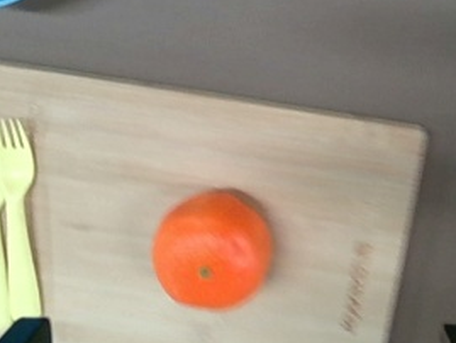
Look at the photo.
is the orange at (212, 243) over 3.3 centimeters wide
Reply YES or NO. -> YES.
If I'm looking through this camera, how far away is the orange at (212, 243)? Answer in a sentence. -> Seen from the camera, the orange at (212, 243) lies at a depth of 39.8 centimeters.
